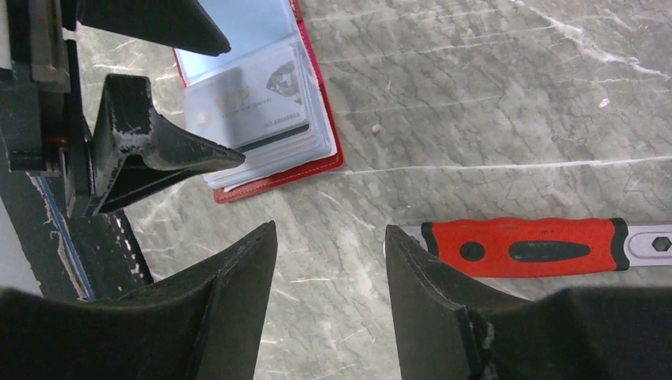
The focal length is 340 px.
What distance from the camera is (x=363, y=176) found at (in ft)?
0.77

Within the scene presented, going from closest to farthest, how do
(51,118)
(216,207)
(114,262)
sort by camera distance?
(51,118), (216,207), (114,262)

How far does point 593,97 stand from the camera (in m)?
0.19

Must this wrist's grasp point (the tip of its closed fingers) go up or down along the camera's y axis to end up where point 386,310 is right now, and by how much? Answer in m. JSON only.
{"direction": "down", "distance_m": 0.066}

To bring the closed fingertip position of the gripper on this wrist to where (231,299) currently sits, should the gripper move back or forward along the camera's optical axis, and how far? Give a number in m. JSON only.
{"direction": "back", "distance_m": 0.060}

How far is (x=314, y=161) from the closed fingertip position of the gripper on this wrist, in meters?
0.09

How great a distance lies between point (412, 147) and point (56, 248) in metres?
0.33

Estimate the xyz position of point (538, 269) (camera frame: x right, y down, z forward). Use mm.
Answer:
(113, 47, 196)

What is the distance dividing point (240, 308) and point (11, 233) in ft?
1.20

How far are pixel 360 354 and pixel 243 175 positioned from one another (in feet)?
0.50

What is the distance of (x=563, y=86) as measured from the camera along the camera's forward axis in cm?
19.7

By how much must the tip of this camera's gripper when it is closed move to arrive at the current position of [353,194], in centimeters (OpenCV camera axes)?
(1.3, -1.5, 8.7)

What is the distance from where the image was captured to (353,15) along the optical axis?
0.742 ft

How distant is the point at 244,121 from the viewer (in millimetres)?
229

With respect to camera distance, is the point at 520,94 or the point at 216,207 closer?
the point at 520,94

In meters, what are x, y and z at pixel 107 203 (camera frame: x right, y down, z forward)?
(-0.112, 0.007, 0.162)

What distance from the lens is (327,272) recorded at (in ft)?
0.81

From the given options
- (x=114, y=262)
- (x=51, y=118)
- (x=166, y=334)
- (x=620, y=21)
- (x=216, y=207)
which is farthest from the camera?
(x=114, y=262)

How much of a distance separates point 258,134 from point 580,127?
195 millimetres

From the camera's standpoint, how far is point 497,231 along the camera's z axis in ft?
0.66

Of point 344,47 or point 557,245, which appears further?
point 344,47

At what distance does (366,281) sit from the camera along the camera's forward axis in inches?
9.43

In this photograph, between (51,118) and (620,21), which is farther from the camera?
(620,21)

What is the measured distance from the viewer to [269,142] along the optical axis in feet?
0.73

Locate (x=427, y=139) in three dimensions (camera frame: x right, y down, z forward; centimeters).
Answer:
(5.5, -3.1, 22.0)

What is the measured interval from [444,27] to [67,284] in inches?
14.88

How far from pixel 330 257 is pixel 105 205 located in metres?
0.14
